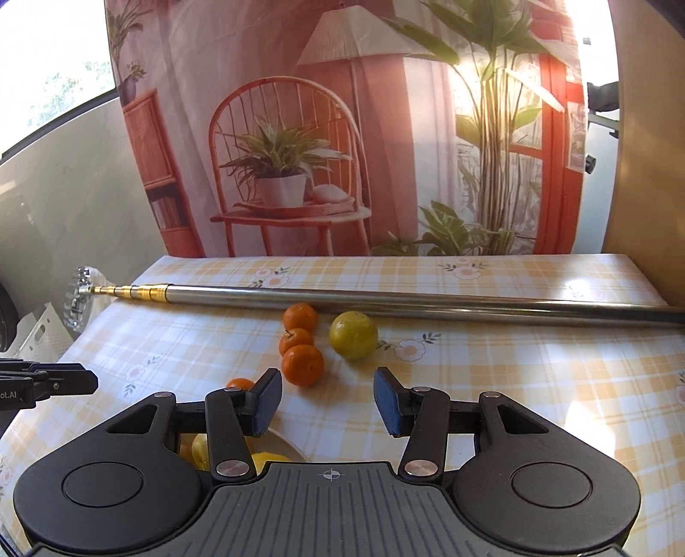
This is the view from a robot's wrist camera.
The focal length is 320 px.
the spot at (526, 499) depth value: 4.3 centimetres
the spot at (308, 134) depth beyond the spot at (416, 109): 10.8 centimetres
the spot at (540, 242) camera range: 59.8 centimetres
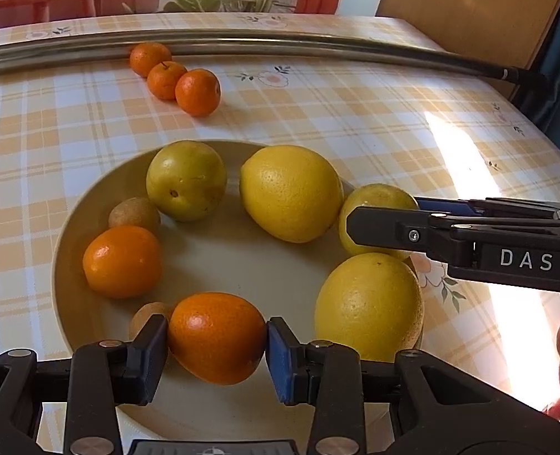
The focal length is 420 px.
the spot at (406, 25) depth value: 66.7 centimetres
the spot at (355, 235) depth beyond the spot at (489, 277): 5.6 centimetres
the spot at (241, 293) camera range: 22.0 centimetres
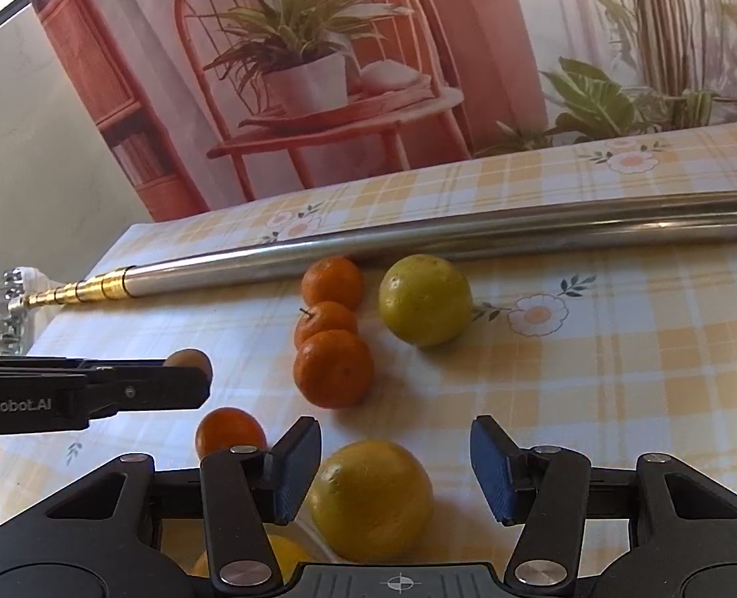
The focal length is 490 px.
the spot at (365, 110) depth value: 71.5 centimetres
the spot at (11, 281) depth beyond the spot at (340, 303): 30.6 centimetres
the spot at (70, 450) camera range: 30.8 centimetres
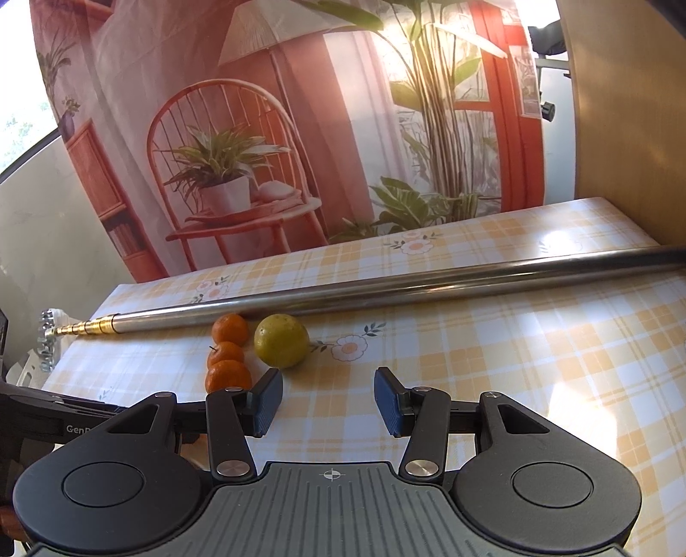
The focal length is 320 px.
the spot at (365, 327) depth value: 28.9 centimetres
the spot at (578, 137) depth beyond the spot at (385, 340): 7.0 centimetres
the spot at (515, 247) camera range: 31.6 centimetres
